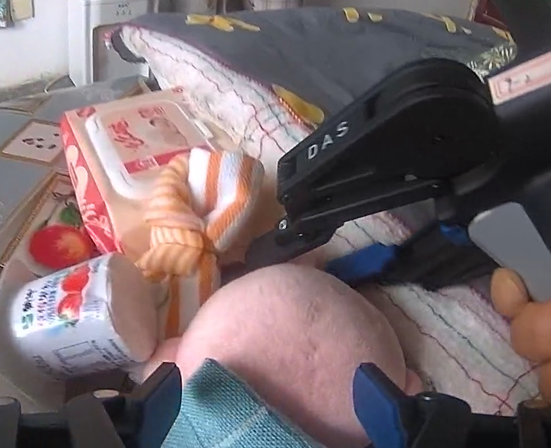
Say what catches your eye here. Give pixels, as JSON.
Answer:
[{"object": "pink plush toy", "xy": [290, 331]}]

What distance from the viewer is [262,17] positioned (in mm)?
551

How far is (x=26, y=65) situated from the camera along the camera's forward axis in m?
1.480

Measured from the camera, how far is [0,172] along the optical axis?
34.0 centimetres

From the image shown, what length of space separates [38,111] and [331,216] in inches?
14.65

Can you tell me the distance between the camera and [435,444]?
0.256ft

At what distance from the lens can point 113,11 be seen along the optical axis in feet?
4.308

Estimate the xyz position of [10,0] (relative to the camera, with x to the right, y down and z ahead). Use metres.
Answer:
(-0.872, -0.769, 1.309)

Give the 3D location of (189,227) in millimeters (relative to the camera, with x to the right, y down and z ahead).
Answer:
(-41, 2, 229)

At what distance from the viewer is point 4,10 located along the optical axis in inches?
51.25

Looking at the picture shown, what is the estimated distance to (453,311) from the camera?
22.5cm

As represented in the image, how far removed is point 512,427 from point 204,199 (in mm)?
194

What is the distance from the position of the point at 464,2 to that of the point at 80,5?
1.888m

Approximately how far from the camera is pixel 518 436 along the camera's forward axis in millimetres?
80

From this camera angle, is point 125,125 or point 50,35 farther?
point 50,35

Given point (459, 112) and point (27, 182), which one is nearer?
point (459, 112)

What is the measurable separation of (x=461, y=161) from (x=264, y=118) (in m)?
0.202

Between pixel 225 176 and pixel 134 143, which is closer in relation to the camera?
pixel 225 176
